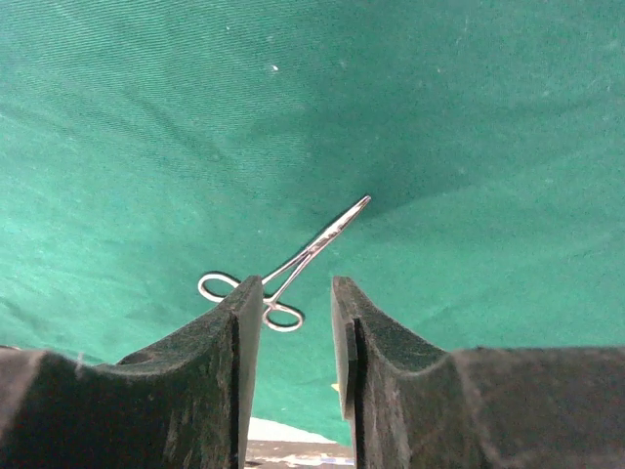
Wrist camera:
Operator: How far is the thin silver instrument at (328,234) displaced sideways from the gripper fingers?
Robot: Around 14 mm right.
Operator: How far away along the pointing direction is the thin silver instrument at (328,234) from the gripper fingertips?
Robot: The thin silver instrument at (328,234) is 28 mm ahead.
